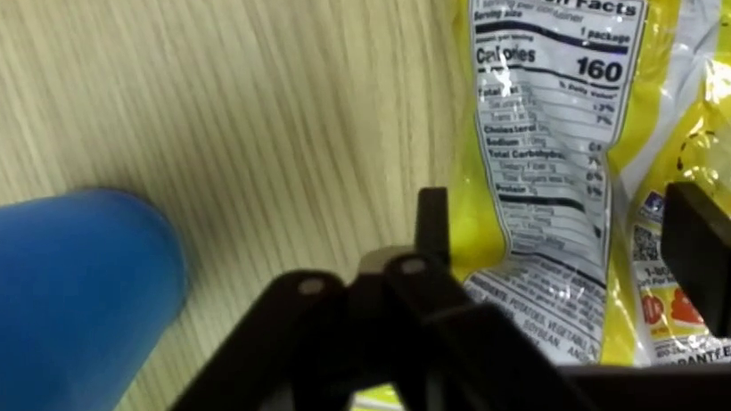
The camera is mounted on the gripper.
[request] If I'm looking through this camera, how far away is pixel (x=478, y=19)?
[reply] 170 millimetres
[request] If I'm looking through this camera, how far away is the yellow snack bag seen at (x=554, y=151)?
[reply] 166 millimetres
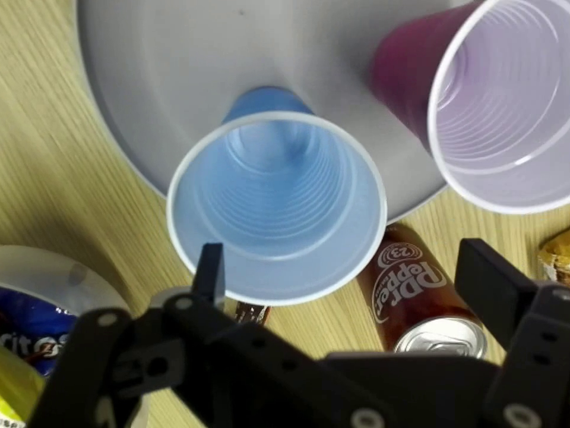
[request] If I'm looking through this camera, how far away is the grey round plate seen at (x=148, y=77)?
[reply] 263 millimetres
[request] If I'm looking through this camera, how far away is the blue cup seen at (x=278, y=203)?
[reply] 261 millimetres
